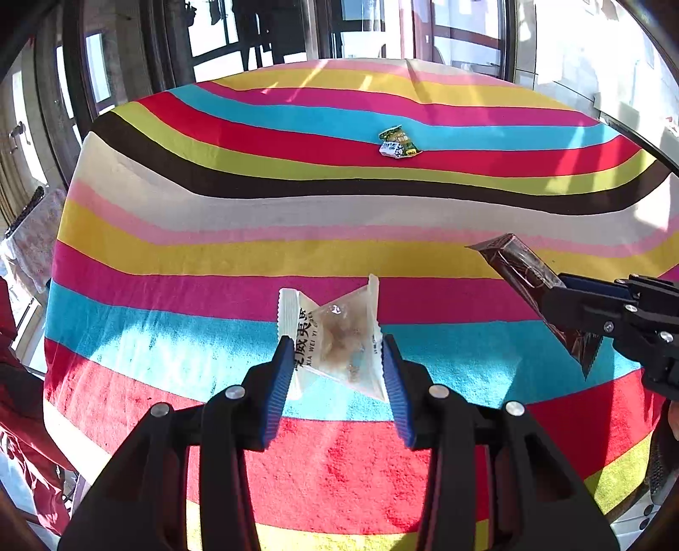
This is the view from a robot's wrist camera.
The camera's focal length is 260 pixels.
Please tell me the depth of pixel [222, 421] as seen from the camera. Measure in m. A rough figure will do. 0.06 m.
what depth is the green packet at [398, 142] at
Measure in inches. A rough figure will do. 14 in.
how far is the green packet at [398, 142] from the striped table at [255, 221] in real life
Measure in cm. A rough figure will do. 25 cm.
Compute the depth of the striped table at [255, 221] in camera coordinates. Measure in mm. 266 mm.
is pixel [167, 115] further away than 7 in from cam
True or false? True.
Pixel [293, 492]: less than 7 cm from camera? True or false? False.
